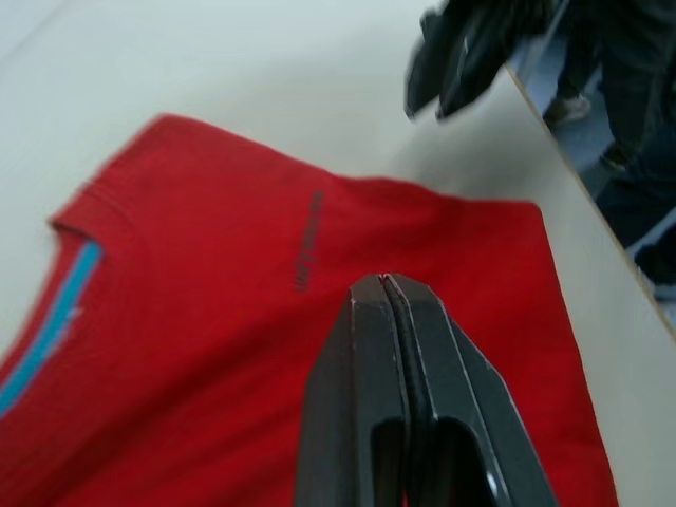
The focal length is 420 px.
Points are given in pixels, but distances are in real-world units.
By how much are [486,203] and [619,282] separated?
0.269 feet

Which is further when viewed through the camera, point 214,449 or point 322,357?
point 214,449

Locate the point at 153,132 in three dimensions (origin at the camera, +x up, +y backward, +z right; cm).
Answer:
(7.6, -26.2, -11.8)

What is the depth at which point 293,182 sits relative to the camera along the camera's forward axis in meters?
0.246

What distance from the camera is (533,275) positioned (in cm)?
21.7

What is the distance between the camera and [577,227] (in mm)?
244

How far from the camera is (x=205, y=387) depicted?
0.163 meters

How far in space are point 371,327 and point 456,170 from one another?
218 millimetres

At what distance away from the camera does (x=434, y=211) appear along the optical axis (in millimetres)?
238

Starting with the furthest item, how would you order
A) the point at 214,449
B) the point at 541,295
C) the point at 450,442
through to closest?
the point at 541,295, the point at 214,449, the point at 450,442

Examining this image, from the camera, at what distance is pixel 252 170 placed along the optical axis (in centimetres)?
24.9

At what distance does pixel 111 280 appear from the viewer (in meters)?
0.195

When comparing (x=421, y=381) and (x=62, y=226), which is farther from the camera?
(x=62, y=226)

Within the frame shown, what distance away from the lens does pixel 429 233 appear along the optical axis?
0.229 meters

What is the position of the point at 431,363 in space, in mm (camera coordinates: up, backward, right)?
(-17, -63, 14)

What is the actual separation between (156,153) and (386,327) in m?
0.228

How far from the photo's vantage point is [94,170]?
236 mm

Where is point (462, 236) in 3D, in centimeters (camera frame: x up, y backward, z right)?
(0.9, -23.0, 6.8)

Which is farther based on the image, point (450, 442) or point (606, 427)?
point (606, 427)

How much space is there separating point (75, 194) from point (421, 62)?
0.195 metres

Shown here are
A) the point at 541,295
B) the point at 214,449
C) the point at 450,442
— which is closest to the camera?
the point at 450,442

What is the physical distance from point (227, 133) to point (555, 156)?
222 millimetres

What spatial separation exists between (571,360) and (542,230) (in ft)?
0.261
